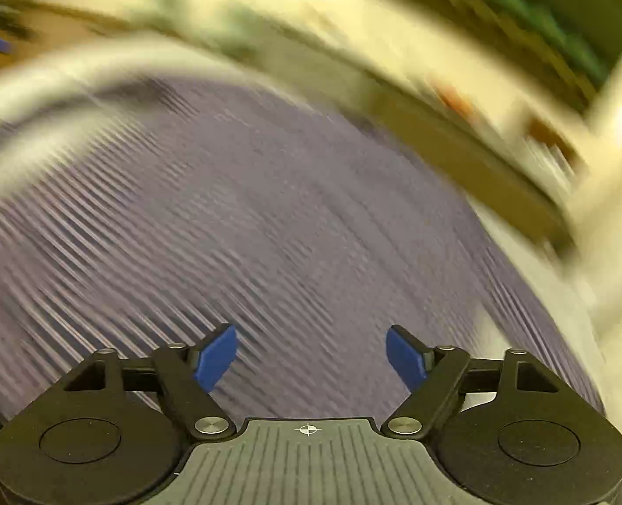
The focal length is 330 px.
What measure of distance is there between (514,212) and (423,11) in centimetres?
113.3

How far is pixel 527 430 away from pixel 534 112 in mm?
1878

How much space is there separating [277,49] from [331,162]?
136.1 cm

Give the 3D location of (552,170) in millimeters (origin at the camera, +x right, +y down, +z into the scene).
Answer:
(1095, -387, 1165)

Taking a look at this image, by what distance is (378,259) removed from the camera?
0.34 m

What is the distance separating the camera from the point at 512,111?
1.38 metres

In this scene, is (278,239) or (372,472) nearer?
(372,472)

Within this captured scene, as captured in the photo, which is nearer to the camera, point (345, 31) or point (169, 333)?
point (169, 333)

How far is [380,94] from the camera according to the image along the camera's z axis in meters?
1.35

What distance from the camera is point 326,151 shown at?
0.44 metres

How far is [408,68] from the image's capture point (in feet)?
4.40

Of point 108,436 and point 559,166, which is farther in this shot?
point 559,166

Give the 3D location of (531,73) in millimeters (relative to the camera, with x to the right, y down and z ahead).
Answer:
(1100, -915, 1185)

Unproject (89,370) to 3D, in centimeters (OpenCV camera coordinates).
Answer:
(-6.1, 3.2, 7.1)

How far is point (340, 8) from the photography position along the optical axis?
145.1cm

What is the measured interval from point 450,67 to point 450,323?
162.8 cm

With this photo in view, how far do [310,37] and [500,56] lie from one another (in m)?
0.97

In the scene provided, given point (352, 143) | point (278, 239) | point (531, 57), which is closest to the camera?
point (278, 239)

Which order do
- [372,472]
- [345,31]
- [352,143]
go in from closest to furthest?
1. [372,472]
2. [352,143]
3. [345,31]

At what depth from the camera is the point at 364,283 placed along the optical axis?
0.30 meters

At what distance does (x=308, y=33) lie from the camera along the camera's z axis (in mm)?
1320

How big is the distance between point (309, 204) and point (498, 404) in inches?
12.09

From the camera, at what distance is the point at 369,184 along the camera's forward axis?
42.5cm
